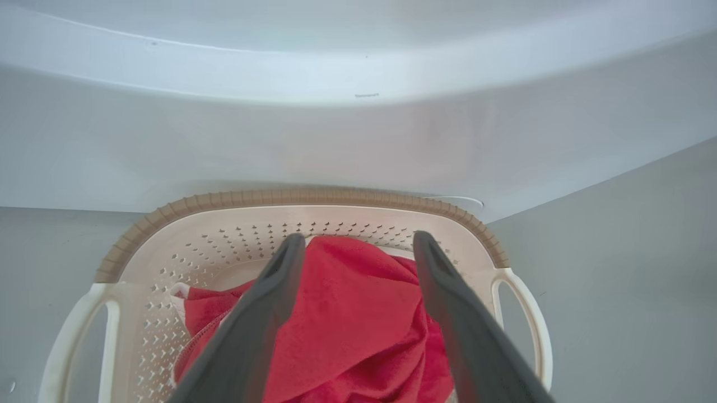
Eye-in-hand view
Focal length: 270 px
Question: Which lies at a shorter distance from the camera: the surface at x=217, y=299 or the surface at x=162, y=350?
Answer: the surface at x=162, y=350

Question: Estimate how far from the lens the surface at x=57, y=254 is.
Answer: 16.9 centimetres

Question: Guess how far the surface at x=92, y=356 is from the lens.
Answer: 19.1 centimetres

